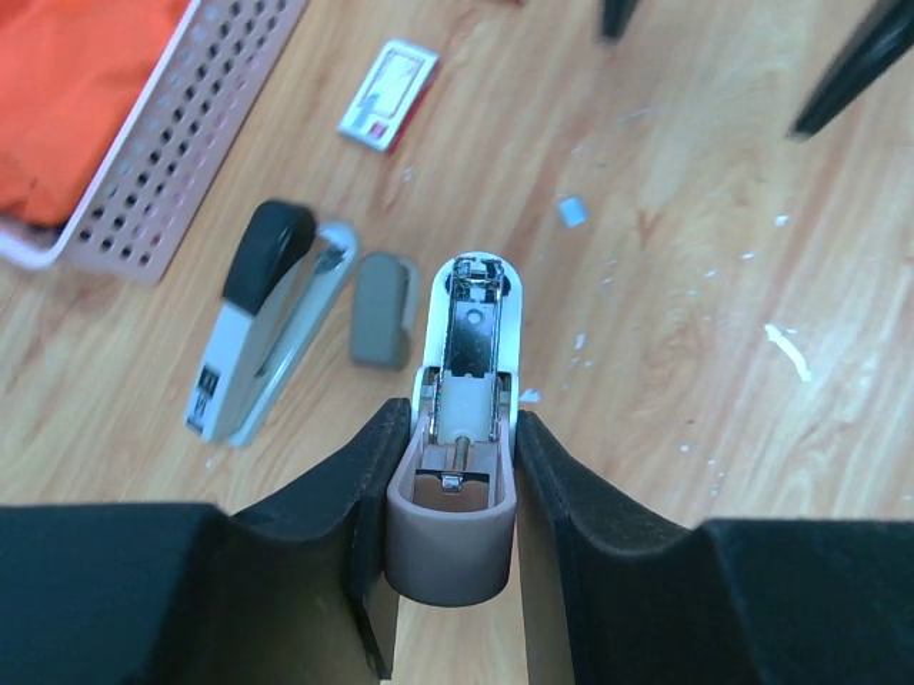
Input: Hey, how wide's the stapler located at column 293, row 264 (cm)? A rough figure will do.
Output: 6cm, roughly.
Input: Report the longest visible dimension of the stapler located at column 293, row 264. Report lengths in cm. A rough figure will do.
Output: Maybe 14cm.
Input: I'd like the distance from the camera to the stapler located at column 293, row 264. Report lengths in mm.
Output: I'd estimate 306mm.
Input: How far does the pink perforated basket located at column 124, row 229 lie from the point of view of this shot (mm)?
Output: I'd estimate 337mm.
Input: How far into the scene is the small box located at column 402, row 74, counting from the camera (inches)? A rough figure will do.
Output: About 14in.
